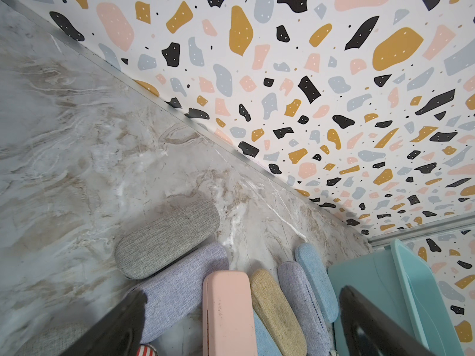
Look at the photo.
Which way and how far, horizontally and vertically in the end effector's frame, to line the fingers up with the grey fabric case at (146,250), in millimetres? Move the gripper 118 mm to the left and 93 mm down.
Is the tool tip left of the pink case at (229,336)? No
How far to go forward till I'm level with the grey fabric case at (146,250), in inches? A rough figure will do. Approximately 5 in.
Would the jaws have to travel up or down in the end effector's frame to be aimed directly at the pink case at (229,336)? For pointing at the pink case at (229,336), the required vertical shift in the end effector's frame is down.
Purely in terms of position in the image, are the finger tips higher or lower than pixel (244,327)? The finger tips are higher in the image.
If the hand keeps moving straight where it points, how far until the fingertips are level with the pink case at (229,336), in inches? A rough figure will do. Approx. 3 in.
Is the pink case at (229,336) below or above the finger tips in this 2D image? The pink case at (229,336) appears below the finger tips in the 2D image.
